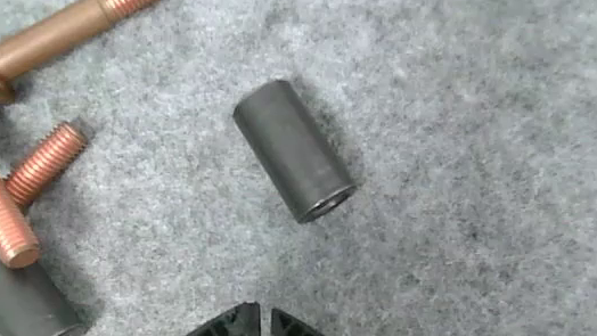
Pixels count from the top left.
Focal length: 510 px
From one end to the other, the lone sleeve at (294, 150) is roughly 37 mm.
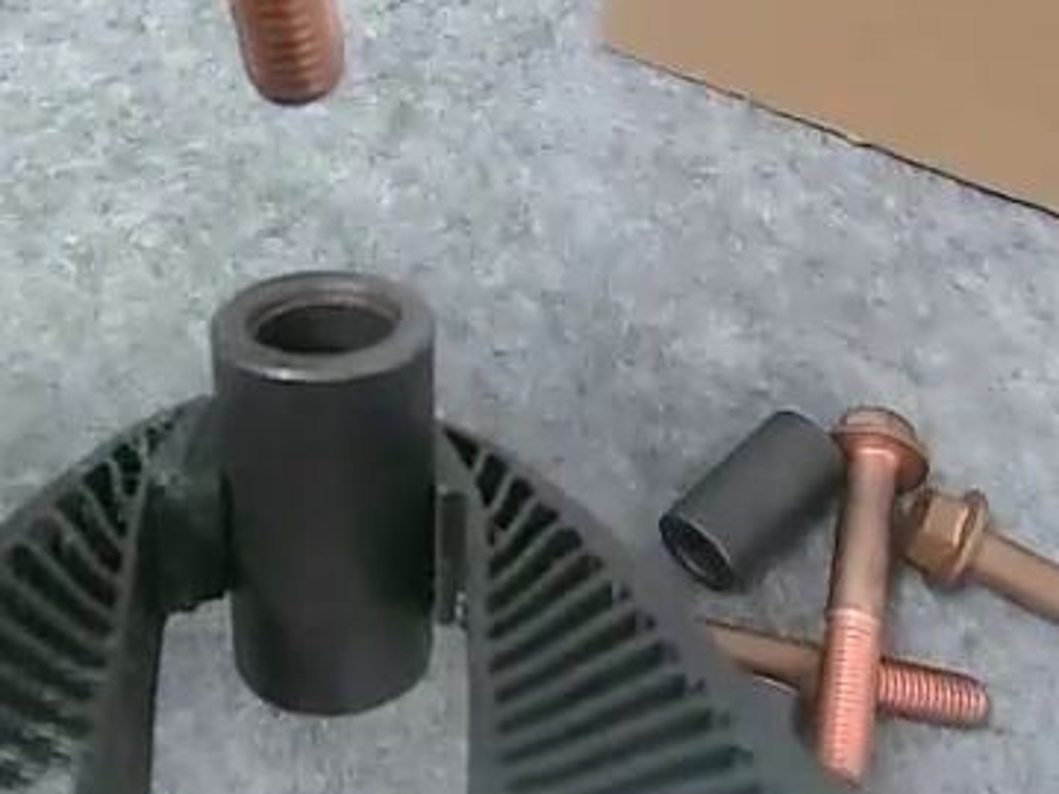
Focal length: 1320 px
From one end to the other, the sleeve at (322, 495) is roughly 42 mm.
